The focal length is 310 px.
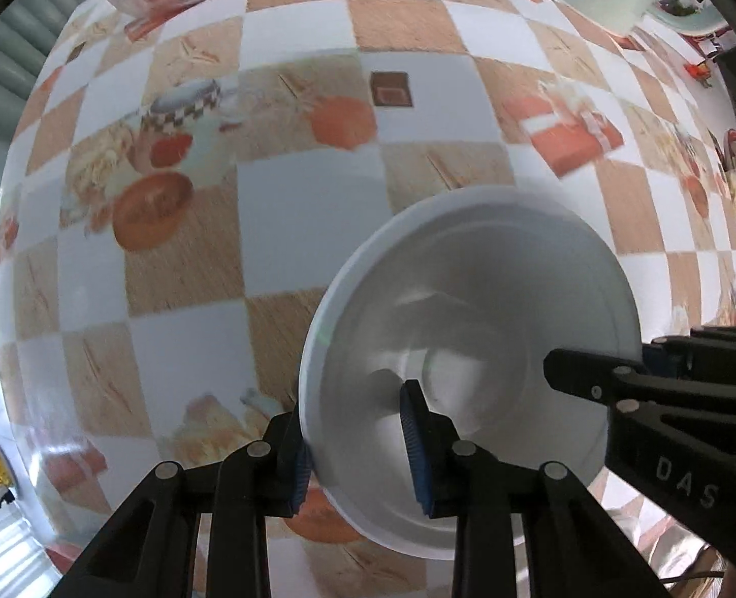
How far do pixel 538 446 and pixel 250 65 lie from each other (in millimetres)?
228

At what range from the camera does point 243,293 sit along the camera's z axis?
11.6 cm

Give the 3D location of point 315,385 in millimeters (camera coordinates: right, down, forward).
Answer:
(-16, 26, 91)

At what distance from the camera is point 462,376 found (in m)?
0.116

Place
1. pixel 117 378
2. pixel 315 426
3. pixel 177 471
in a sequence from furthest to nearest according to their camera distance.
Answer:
pixel 117 378, pixel 315 426, pixel 177 471

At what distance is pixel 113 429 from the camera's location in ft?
0.354

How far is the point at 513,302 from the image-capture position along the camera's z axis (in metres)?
0.112

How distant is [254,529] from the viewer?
0.156 feet

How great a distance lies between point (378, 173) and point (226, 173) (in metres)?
0.064

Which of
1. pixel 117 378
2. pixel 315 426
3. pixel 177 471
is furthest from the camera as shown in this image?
pixel 117 378

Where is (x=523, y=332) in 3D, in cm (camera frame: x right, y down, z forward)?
(6.3, 1.3, 11.4)

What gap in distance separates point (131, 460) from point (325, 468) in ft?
0.365

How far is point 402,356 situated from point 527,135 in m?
0.125

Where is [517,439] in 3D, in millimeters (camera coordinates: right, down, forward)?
(65, 60, 114)

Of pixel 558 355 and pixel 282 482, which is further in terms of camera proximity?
pixel 558 355

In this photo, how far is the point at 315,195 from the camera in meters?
0.119

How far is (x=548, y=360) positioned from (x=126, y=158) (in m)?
0.222

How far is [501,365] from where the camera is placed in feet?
0.382

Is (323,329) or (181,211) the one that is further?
(181,211)

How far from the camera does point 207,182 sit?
11.6cm

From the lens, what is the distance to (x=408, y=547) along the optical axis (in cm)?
8.6

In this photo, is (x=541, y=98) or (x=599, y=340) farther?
(x=541, y=98)

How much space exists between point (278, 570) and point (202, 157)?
0.677 feet
